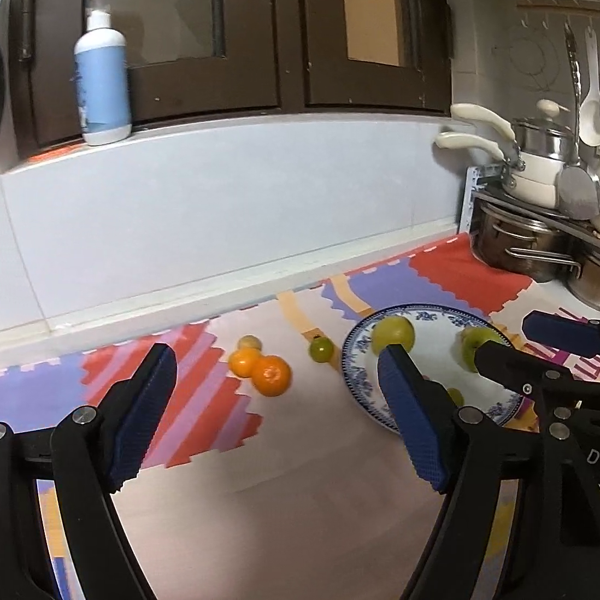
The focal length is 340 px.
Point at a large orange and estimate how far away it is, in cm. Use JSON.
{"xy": [270, 374], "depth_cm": 31.1}
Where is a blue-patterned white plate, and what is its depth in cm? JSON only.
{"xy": [437, 357], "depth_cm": 34.6}
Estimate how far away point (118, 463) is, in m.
0.062
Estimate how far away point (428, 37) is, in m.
0.492
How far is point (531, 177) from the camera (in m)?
0.432
